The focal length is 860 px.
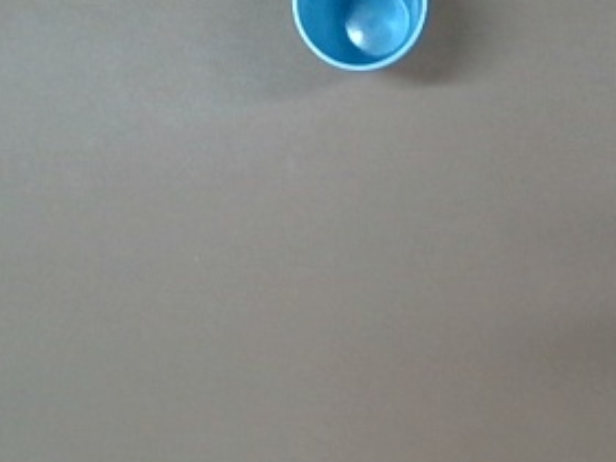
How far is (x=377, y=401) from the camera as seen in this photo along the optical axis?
621 mm

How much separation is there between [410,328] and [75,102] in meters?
0.284

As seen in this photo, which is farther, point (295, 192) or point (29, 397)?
point (29, 397)

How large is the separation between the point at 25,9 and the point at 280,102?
0.187 m

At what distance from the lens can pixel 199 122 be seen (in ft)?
2.021

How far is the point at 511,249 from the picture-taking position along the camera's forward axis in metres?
0.593

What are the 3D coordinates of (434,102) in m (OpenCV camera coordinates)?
(0.089, -0.089, 0.589)

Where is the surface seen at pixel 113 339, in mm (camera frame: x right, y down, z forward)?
(-140, 80, 646)

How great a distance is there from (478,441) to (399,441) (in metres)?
0.058

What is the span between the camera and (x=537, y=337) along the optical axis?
23.52 inches

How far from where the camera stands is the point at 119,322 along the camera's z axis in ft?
2.110

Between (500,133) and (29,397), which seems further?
(29,397)

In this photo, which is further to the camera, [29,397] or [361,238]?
[29,397]

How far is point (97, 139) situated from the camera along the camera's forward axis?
62.9 cm

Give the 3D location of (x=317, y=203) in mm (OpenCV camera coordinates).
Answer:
(9, -19, 610)

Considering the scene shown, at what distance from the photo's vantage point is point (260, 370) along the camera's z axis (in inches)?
24.86

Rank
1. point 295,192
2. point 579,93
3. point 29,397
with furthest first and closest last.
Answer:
point 29,397, point 295,192, point 579,93

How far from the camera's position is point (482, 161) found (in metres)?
0.589

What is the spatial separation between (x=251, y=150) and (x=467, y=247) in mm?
166

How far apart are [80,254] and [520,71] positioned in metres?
0.339

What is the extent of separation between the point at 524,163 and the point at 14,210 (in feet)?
1.198

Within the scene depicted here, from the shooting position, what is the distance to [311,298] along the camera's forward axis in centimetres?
61.9

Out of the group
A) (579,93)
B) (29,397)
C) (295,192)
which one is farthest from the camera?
(29,397)
